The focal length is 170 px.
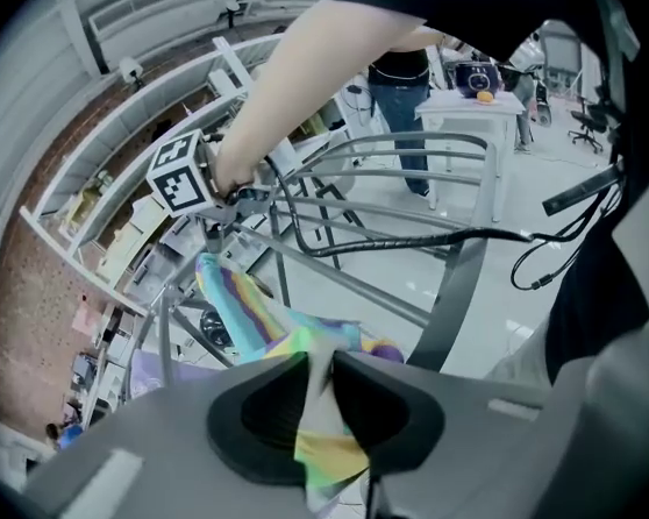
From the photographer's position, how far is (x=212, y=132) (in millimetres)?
1460

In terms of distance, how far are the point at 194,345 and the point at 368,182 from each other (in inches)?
104.75

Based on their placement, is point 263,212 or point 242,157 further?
point 263,212

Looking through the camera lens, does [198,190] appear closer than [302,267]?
Yes

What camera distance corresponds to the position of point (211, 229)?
246 mm

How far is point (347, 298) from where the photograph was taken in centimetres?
115.6

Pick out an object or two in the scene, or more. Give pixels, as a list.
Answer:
- striped cloth [243,312]

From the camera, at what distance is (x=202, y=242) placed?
129.1 centimetres

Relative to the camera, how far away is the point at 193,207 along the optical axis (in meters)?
0.191

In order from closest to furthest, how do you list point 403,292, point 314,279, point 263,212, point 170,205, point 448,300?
point 448,300 → point 170,205 → point 263,212 → point 403,292 → point 314,279

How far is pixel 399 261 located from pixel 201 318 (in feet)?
4.775

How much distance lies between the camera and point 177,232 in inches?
42.52

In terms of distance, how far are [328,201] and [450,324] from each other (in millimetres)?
243

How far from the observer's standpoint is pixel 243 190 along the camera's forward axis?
0.763ft

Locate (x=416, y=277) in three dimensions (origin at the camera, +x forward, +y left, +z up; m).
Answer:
(1.055, -0.597, -0.113)

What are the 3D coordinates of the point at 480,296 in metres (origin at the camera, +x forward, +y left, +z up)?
(0.805, -0.904, -0.203)

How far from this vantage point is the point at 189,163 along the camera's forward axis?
0.149 m

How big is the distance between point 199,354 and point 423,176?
82.21 inches
